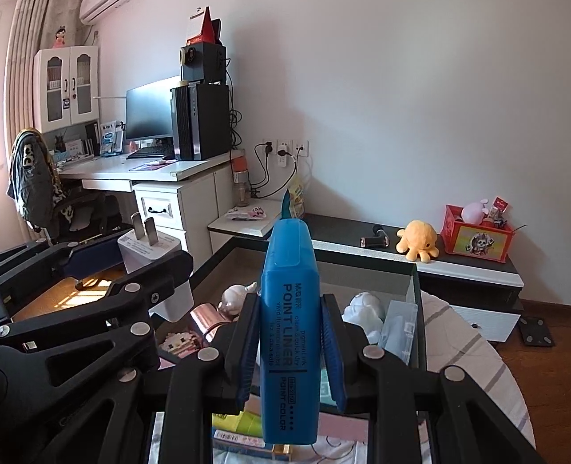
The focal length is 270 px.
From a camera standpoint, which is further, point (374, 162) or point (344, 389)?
point (374, 162)

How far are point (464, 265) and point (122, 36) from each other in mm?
2675

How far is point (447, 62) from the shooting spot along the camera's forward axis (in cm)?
92.4

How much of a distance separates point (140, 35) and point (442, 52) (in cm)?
192.5

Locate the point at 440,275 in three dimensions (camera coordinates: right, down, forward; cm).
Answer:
(61.4, 17.3, 95.6)

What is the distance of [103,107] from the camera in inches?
69.64

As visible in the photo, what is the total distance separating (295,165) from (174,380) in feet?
4.55

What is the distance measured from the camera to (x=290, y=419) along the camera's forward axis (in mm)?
89

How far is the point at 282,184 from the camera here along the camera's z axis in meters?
1.45

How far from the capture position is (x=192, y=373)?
0.07 meters

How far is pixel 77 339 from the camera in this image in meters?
0.07

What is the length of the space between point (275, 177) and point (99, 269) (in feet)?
4.43

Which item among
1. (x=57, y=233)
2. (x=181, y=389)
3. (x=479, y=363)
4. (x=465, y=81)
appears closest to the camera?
(x=181, y=389)

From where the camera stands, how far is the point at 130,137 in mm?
1536

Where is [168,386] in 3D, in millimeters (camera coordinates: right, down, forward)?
(-34, 44, 65)

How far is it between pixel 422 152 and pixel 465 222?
1.252ft

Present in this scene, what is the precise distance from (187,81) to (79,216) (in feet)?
3.54

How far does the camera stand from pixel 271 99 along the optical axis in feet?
4.28

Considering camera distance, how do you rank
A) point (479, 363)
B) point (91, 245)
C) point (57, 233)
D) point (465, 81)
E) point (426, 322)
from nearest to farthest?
point (91, 245), point (479, 363), point (426, 322), point (465, 81), point (57, 233)

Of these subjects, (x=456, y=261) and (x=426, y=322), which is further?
(x=456, y=261)

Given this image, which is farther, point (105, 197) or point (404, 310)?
point (105, 197)

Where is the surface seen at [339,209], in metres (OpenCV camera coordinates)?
(0.284, -0.116, 1.414)

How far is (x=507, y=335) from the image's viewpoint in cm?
91.1
